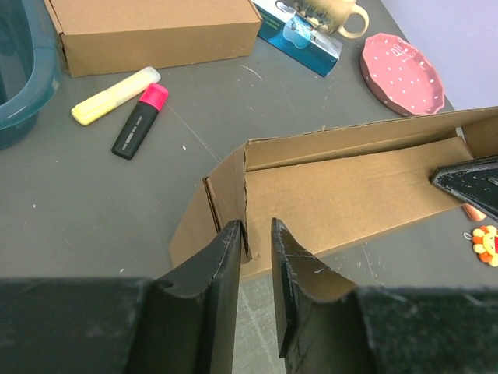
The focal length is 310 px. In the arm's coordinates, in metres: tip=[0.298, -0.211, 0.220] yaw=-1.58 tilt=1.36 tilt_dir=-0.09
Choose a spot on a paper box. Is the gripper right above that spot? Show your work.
Paper box: pixel (343, 186)
Going straight down, the gripper lands at: (188, 287)
Offset right in the picture ≈ 0.073 m
Offset up in the picture ≈ 0.046 m
Picture right, in the arm's axes = (cos(yaw), sin(yaw)) = (cos(-1.58), sin(-1.58)) = (-0.009, -1.000)
Picture up, in the arm's axes = (-sin(yaw), cos(yaw)) = (1.000, -0.009)
Move = offset right * picture right + offset up * picture up = 0.073 * (-0.009, -1.000) + 0.046 * (1.000, -0.009) = (0.045, -0.073) m
Target = tip + move = (0.298, -0.211) + (0.045, -0.073) = (0.343, -0.284) m
Length of the move = sqrt(0.045^2 + (-0.073)^2) = 0.086 m
Lined up (within 0.02 m)? 0.086 >= 0.02, so no
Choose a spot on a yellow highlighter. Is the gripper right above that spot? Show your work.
Yellow highlighter: pixel (90, 109)
Going straight down, the gripper lands at: (188, 287)
Offset right in the picture ≈ -0.133 m
Offset up in the picture ≈ 0.180 m
Picture right, in the arm's axes = (cos(yaw), sin(yaw)) = (cos(-1.58), sin(-1.58)) = (-0.009, -1.000)
Picture up, in the arm's axes = (-sin(yaw), cos(yaw)) = (1.000, -0.009)
Move = offset right * picture right + offset up * picture up = -0.133 * (-0.009, -1.000) + 0.180 * (1.000, -0.009) = (0.181, 0.131) m
Target = tip + move = (0.298, -0.211) + (0.181, 0.131) = (0.479, -0.080) m
Length of the move = sqrt(0.181^2 + 0.131^2) = 0.223 m
Lined up (within 0.02 m)? 0.223 >= 0.02, so no
